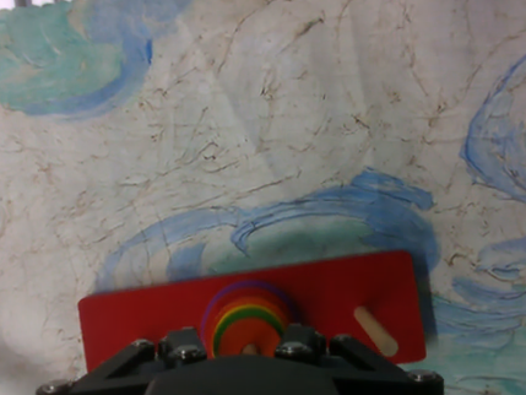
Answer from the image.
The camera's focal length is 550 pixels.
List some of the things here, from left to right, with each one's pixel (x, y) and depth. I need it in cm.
- colorful stacking ring: [244, 313]; 23.4 cm
- red wooden peg board: [326, 295]; 29.2 cm

